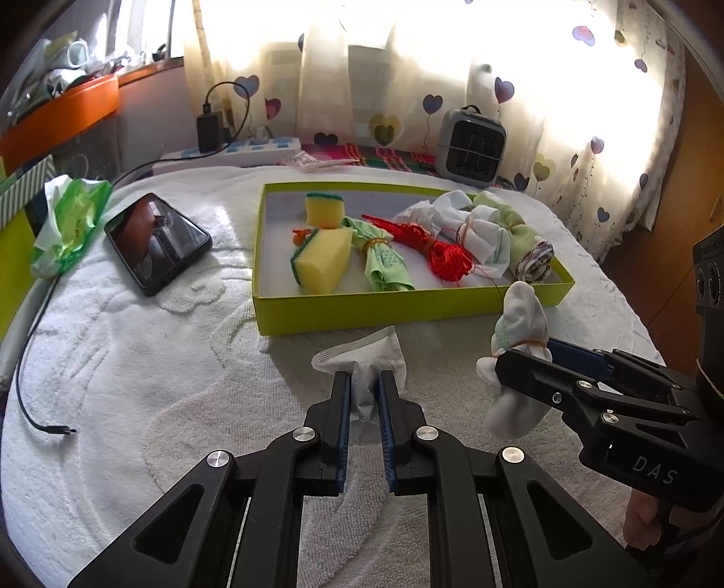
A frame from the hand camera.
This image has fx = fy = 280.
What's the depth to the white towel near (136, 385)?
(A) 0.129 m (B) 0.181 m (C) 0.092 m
A

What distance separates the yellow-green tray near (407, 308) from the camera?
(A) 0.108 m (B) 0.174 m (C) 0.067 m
B

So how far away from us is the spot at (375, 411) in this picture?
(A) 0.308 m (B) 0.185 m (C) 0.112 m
C

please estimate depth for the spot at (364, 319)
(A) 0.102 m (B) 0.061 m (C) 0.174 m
C

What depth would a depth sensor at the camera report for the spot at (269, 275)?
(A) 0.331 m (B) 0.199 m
B

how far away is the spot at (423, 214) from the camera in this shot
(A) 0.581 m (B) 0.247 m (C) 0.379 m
B

